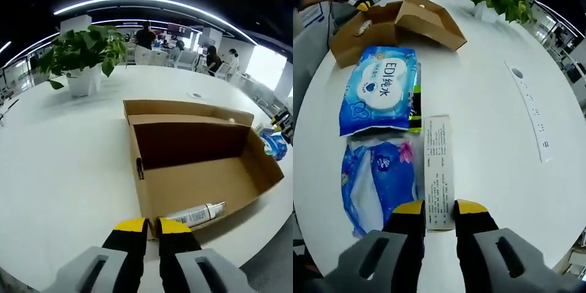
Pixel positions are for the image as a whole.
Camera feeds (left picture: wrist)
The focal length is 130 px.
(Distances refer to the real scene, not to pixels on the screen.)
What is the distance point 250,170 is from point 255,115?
54.5cm

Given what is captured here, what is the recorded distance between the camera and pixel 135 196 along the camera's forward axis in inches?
8.11

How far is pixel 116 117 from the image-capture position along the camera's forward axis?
0.355 m

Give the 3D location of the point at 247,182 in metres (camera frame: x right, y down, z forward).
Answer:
(0.242, 0.080, 0.233)

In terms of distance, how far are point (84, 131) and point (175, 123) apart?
235 millimetres

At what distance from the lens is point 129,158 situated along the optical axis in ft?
0.851

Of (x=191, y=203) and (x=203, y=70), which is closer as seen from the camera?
(x=191, y=203)

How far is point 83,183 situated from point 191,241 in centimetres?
20.9

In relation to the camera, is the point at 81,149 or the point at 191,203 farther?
the point at 81,149

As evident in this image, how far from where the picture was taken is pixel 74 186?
20.7 centimetres

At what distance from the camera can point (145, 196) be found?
11.9 centimetres

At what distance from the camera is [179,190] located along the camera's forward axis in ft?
0.711

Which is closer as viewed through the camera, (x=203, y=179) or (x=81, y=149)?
(x=203, y=179)

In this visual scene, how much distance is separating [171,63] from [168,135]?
9.033 ft

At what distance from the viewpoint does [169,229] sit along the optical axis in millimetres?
81

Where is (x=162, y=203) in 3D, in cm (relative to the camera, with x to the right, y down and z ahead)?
(2.6, 9.4, 19.7)

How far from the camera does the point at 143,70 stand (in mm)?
750
